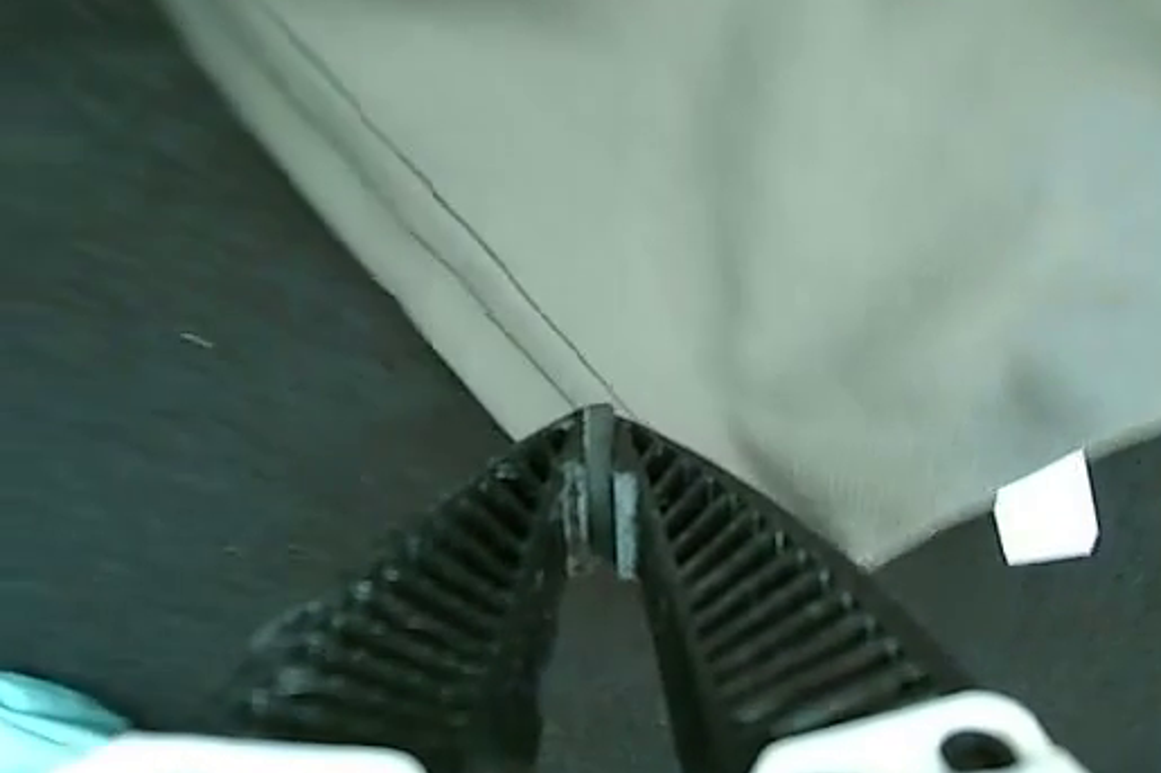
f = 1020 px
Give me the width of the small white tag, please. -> Around 19mm across.
